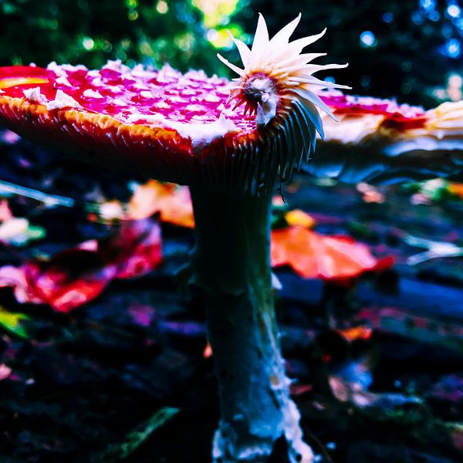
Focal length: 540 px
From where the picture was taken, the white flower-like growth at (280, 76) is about 12.5 cm away.
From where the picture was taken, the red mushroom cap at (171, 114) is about 13.8 cm away.
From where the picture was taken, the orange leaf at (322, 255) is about 26.7 cm away.
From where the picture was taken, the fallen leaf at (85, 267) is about 25.6 cm away.
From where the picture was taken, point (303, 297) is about 28.5 cm away.
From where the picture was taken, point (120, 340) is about 23.0 cm away.
